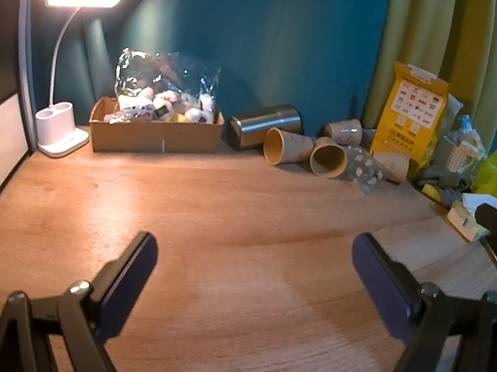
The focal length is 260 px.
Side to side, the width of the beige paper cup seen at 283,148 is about sixty-three millimetres.
